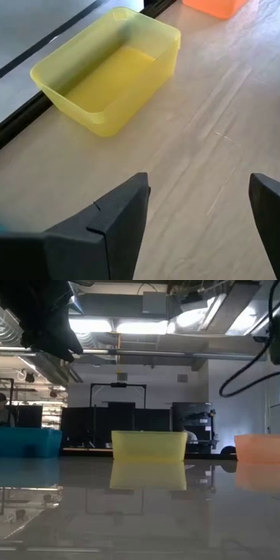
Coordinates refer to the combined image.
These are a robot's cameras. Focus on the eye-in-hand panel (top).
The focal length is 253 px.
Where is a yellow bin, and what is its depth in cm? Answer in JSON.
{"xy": [108, 69], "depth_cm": 41.0}
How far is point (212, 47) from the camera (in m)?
0.441
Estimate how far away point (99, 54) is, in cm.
40.3
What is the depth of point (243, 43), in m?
0.446
